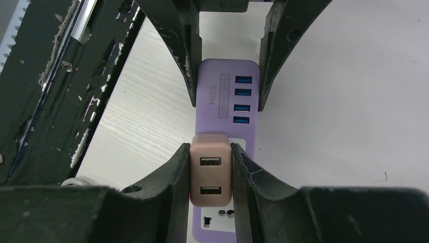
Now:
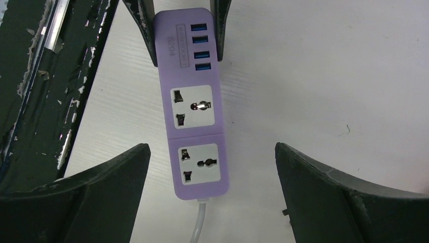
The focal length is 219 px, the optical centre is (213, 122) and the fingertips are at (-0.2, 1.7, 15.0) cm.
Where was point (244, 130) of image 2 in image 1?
[268, 157]
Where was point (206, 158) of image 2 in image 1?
[228, 209]
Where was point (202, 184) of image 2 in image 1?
[218, 232]
